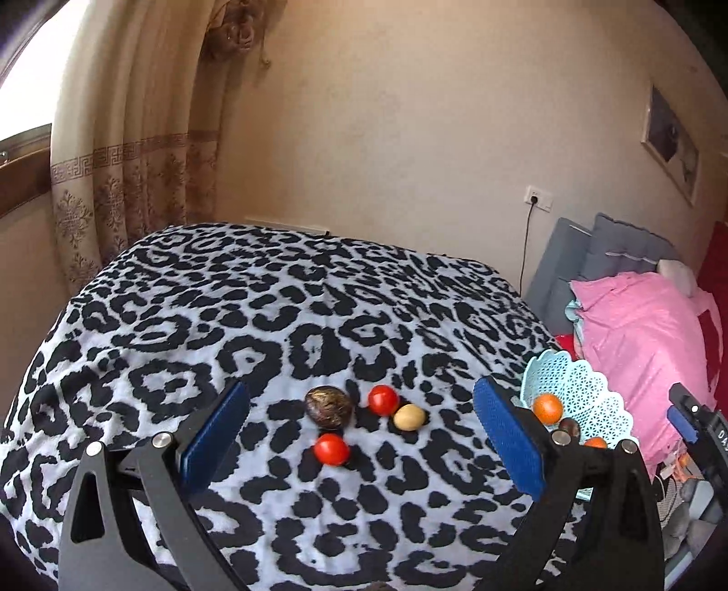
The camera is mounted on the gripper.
Query: The spot at (134, 378) to the spot at (303, 114), how far? I need it in centimeters.
Result: Roughly 114.7 cm.
Query: In terms of distance to the camera, which is greater: the spot at (405, 286) or the spot at (303, 114)?
Result: The spot at (303, 114).
Query: Figure out whether the spot at (296, 293) or the spot at (295, 133) is nearer the camera.
Result: The spot at (296, 293).
Query: What's the 3D distance the spot at (295, 133) to the spot at (264, 294)? I need it in centimeters.
Result: Roughly 97.2 cm.
Query: The spot at (367, 61) is less than 50 cm from camera, true? True or false?
Result: False.
Query: Which one's further back, the spot at (264, 294) or the spot at (134, 378)?
Result: The spot at (264, 294).
